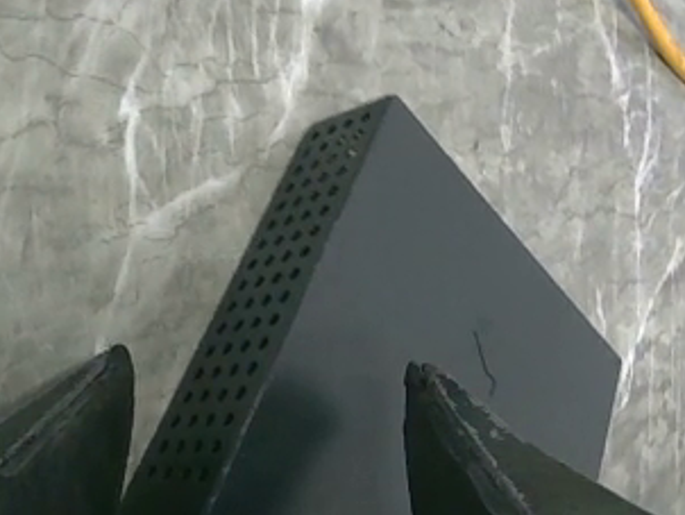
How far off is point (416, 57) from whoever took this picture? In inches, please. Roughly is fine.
Close to 9 in.

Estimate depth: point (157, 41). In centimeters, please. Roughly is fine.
I'd estimate 17 cm.

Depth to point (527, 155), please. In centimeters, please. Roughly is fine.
26 cm from the camera.

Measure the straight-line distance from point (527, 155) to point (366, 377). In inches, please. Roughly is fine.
5 in

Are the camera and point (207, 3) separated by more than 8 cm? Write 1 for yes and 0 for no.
1

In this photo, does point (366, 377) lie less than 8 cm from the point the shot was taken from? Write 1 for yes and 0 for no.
0

